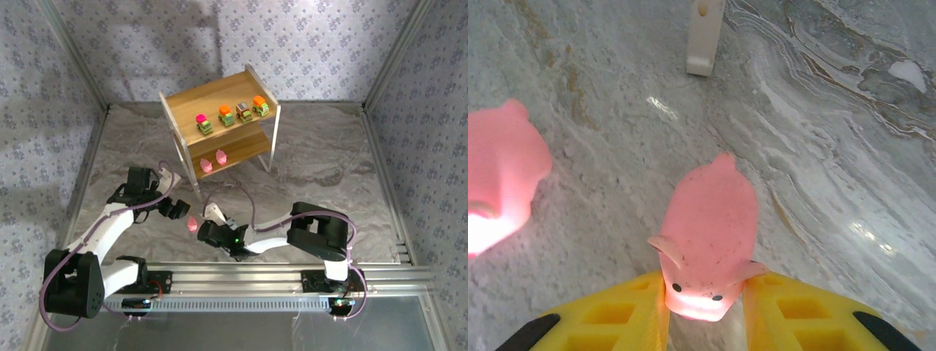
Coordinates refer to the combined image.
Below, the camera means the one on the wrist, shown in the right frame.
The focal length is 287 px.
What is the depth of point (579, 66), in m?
0.13
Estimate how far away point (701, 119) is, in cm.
12.5
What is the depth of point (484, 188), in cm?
8.0
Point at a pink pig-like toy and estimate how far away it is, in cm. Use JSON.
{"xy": [708, 227], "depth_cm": 8.1}
